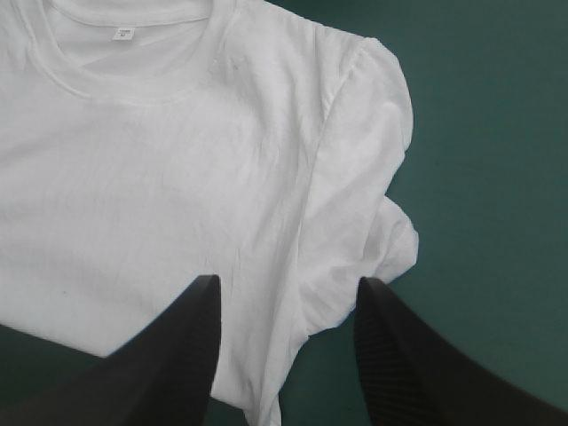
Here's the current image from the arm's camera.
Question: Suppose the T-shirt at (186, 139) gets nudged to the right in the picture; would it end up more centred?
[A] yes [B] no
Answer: A

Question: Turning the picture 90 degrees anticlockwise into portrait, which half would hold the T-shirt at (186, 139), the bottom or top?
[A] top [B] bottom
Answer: B

